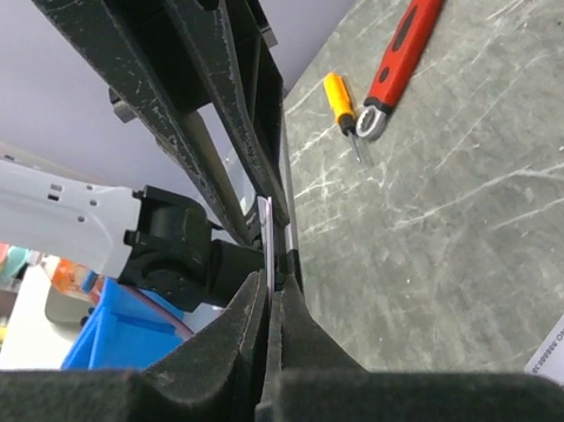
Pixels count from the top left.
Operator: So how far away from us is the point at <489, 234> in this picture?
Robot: around 0.295 metres
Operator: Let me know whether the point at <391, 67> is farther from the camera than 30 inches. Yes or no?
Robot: no
